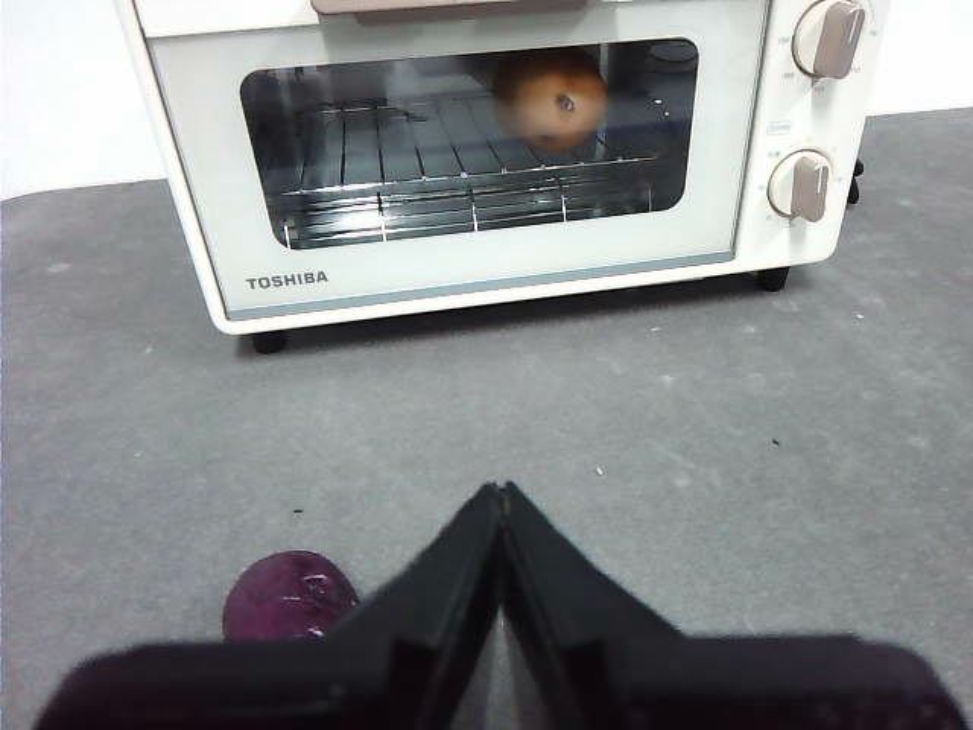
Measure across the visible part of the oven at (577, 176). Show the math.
Physical span ≈ 36.2 cm
Edge pixels: (167, 176), (856, 176)
Span in the image = 856 - 167 = 689 px
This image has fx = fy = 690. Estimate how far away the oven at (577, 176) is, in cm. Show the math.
Depth = focal length · physical span / span in the image = 690 · 36.2 / 689 = 36.3 cm
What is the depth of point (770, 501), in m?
0.290
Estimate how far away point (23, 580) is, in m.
0.276
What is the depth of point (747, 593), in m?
0.252
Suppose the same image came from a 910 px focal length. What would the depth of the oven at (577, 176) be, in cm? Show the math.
Depth = focal length · physical span / span in the image = 910 · 36.2 / 689 = 47.8 cm
